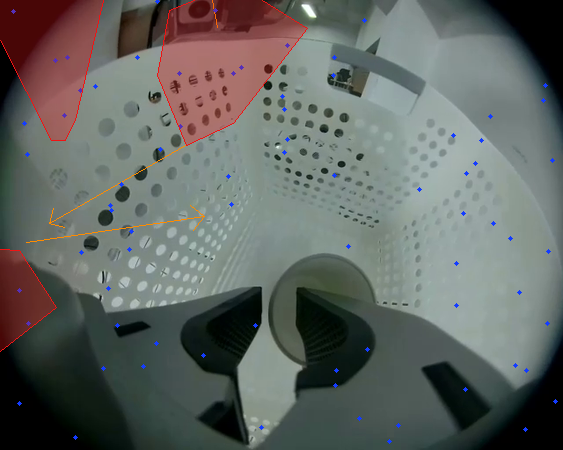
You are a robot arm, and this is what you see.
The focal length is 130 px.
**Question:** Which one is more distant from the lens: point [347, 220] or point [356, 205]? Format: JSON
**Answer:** {"estimate": "point [347, 220]"}

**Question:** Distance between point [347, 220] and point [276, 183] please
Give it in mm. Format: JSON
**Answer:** {"estimate_mm": 125}

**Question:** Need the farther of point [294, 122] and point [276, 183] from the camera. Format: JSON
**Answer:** {"estimate": "point [276, 183]"}

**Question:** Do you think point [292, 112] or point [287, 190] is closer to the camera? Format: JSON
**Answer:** {"estimate": "point [292, 112]"}

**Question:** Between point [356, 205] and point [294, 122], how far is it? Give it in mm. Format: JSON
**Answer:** {"estimate_mm": 132}

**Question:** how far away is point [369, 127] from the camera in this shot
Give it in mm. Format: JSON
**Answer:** {"estimate_mm": 92}

